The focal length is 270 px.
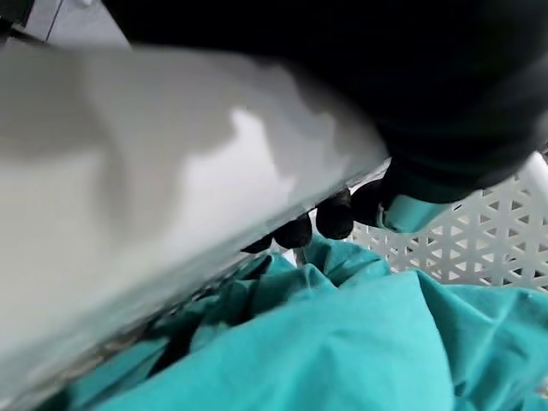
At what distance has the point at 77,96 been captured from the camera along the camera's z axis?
1.71 inches

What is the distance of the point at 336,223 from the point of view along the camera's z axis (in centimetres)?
10.2

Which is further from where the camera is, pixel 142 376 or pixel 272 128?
pixel 142 376

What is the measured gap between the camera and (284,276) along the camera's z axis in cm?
13.0

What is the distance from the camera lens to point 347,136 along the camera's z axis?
2.55 inches

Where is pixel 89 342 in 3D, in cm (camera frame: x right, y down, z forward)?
(-5.2, 3.3, 7.3)

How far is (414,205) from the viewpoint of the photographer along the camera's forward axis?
0.084 metres

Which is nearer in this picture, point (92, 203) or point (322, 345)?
point (92, 203)

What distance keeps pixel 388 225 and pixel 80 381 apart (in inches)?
4.63

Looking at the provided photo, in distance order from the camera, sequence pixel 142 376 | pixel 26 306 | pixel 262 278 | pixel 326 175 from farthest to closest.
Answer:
pixel 262 278 > pixel 142 376 > pixel 326 175 > pixel 26 306

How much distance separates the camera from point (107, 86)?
4.5 centimetres

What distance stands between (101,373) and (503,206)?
213mm

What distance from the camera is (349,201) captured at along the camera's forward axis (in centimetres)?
10.4

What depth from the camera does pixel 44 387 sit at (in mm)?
89

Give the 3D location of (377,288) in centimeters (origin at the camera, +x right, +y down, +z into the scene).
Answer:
(4.2, 2.9, 11.5)

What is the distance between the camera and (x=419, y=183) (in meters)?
0.077

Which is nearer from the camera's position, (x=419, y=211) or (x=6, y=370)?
(x=6, y=370)

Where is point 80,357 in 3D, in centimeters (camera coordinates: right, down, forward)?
(-6.5, 4.5, 8.8)

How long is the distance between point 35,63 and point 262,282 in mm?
105

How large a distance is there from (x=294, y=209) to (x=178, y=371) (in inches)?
2.44

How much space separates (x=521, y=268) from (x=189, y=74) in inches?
8.05

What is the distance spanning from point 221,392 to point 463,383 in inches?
4.17

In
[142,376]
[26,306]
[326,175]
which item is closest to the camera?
[26,306]
